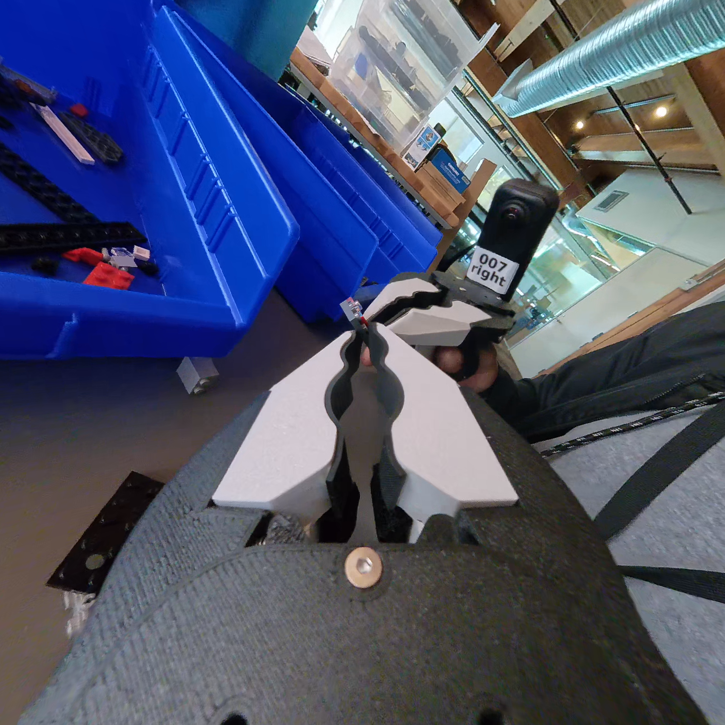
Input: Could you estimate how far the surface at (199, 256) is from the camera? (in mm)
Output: 171
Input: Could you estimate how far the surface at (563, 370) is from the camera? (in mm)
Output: 354
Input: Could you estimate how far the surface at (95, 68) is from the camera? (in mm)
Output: 243
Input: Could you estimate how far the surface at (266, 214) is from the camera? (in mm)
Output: 144
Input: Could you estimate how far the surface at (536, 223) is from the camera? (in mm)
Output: 220
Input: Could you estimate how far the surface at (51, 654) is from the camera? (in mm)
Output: 90
